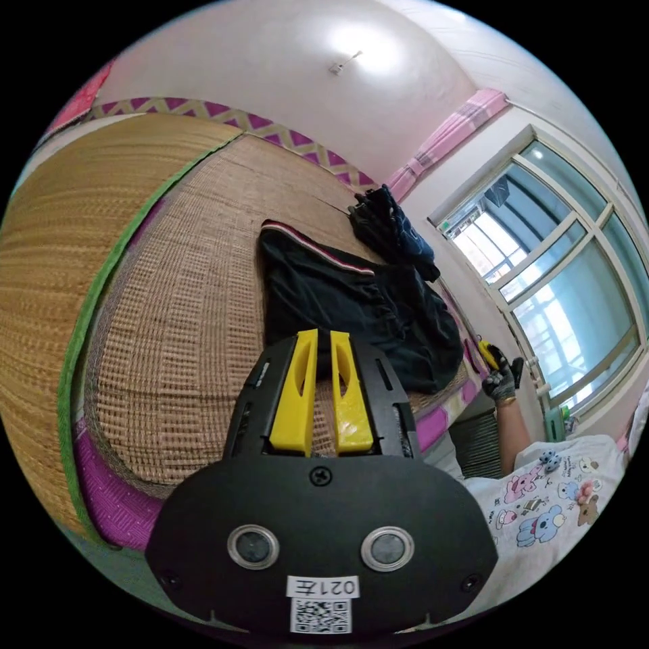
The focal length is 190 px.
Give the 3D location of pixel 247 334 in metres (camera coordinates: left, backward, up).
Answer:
(0.099, -0.223, -0.007)

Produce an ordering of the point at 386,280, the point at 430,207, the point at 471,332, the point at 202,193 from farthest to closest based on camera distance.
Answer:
the point at 430,207 > the point at 471,332 > the point at 386,280 > the point at 202,193

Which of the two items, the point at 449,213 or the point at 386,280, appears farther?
the point at 449,213

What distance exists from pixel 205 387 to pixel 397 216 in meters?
0.735

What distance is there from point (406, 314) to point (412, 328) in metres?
0.040

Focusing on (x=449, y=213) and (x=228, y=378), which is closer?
(x=228, y=378)

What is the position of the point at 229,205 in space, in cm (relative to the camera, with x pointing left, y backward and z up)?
(21.0, -32.3, 26.2)

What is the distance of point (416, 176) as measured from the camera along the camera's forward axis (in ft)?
4.865

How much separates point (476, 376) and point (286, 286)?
3.106ft

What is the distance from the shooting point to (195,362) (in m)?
0.168

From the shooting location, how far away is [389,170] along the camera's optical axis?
1685mm

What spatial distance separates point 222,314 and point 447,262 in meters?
1.691

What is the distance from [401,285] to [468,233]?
5093 millimetres

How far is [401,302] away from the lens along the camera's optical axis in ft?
1.592

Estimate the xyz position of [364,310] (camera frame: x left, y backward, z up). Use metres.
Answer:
(-0.069, -0.369, 0.037)

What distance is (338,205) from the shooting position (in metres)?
0.812

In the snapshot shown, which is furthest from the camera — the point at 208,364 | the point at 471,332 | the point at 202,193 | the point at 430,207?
the point at 430,207

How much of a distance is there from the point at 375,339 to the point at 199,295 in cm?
28.4

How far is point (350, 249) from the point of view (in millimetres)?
538

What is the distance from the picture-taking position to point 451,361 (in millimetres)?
484

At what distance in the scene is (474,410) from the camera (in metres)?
1.122

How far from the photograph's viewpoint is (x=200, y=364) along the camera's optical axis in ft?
0.557
